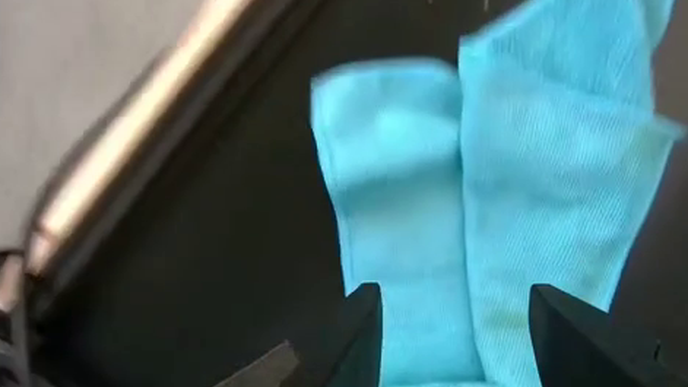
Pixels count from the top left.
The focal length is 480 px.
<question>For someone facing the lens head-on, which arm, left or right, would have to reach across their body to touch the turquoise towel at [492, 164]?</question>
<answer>right</answer>
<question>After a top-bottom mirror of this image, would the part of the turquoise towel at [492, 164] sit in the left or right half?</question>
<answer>right</answer>
